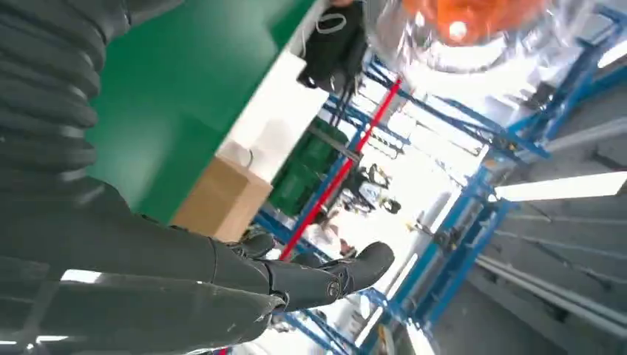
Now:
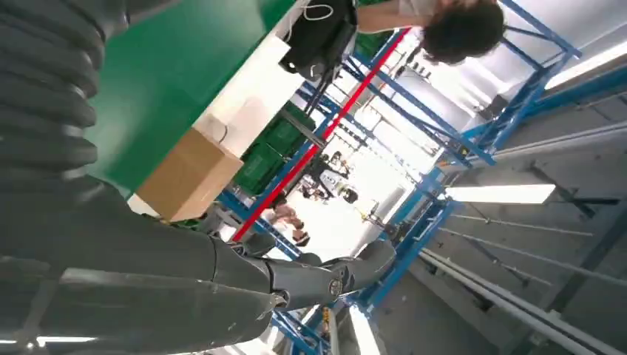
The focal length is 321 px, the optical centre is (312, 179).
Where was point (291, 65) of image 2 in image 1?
[310, 80]
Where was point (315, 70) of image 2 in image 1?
[335, 82]
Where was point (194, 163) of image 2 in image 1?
[221, 191]
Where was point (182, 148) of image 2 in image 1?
[208, 177]
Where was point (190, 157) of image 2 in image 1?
[216, 185]
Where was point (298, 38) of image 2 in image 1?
[313, 52]
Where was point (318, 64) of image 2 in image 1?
[338, 76]
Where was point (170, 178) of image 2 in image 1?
[199, 209]
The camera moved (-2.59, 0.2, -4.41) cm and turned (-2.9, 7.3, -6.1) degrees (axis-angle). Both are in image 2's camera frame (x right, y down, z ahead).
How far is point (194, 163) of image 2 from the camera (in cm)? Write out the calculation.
Match in image 1: (221, 191)
Lens distortion: small
With the camera's turn undone = (221, 191) rotated by (2.9, -7.3, 6.1) degrees = (175, 162)
Parallax in x = 175 - 194 = -19 px
Pixels from centre = 175 - 312 = -137 px
Depth = (focal length * move right - pixels from centre * move ahead) / parallax = (321 * (-2.59) - (-137) * (-4.41)) / (-19) = (-831.39 - 604.17) / (-19) = -1435.56 / (-19) = 75.6 cm
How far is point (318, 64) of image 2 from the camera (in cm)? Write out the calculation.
Match in image 1: (338, 76)
Lens distortion: small
With the camera's turn undone = (338, 76) rotated by (2.9, -7.3, 6.1) degrees = (309, 60)
Parallax in x = 309 - 318 = -9 px, too small to triangulate
Depth: about 92.8 cm
